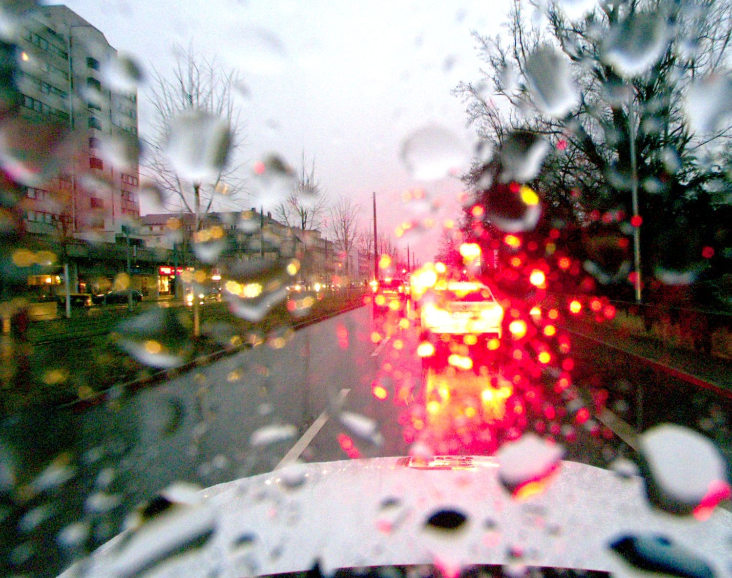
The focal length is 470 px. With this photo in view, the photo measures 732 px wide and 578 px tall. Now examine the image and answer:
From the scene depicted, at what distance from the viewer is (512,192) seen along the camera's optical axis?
32689mm

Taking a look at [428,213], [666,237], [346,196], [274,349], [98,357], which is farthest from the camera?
[428,213]

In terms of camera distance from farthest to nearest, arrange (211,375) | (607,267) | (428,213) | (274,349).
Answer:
(428,213) → (607,267) → (274,349) → (211,375)

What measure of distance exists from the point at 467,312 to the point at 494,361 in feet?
3.70

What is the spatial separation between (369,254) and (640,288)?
102 feet

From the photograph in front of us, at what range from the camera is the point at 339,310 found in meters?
22.2

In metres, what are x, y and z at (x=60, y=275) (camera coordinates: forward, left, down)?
(47.87, 27.58, -1.35)

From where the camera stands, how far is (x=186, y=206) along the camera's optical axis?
12205 mm

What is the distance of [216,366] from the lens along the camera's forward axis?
362 inches

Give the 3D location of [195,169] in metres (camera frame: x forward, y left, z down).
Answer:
(12.06, 4.02, -2.87)

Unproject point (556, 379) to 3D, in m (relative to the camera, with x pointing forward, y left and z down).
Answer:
(6.82, -2.89, 1.34)

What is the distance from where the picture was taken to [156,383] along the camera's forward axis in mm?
7744

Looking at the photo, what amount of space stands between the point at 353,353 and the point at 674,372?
595 cm

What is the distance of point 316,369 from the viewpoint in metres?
8.47

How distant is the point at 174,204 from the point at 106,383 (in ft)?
19.8

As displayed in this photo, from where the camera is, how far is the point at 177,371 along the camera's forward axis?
8.30 m

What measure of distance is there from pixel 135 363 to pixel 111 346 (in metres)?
3.24

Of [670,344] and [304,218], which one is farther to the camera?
[304,218]

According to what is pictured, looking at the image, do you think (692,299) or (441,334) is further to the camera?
(692,299)

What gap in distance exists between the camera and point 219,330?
14.7 m

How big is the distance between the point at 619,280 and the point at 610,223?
2.57m

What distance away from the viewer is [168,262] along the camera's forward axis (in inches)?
2695

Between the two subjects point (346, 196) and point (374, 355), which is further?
point (346, 196)
